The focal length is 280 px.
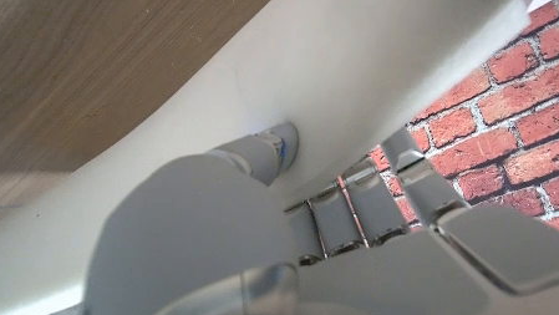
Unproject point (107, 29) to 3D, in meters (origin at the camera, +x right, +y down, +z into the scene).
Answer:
(-0.188, -0.129, 0.339)

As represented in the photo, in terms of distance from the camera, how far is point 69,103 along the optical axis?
0.42 metres

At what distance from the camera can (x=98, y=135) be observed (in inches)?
20.39

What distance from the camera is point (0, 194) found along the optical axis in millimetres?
593

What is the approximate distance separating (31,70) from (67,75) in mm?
32

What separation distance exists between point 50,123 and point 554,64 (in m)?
0.93

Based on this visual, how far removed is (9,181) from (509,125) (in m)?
1.00

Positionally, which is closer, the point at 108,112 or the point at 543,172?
the point at 108,112

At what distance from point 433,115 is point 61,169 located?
0.80 meters

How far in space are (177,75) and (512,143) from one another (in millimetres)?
677

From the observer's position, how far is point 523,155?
1.813 ft

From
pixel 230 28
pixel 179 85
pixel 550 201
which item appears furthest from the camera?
pixel 550 201

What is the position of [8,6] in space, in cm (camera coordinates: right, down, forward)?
(-24.3, -12.3, 28.7)

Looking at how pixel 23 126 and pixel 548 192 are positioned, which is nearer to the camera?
pixel 23 126

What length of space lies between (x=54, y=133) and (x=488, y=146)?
828 millimetres

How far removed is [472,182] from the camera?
0.59 meters

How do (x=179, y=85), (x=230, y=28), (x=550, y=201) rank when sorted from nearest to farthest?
(x=230, y=28) → (x=179, y=85) → (x=550, y=201)

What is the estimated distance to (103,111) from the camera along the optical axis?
1.528ft

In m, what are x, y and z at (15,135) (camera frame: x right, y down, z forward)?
(-0.381, -0.027, 0.447)

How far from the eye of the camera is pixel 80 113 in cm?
45.3

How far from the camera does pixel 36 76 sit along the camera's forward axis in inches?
14.38

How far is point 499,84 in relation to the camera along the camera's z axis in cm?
58.3

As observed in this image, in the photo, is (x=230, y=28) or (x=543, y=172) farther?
(x=543, y=172)
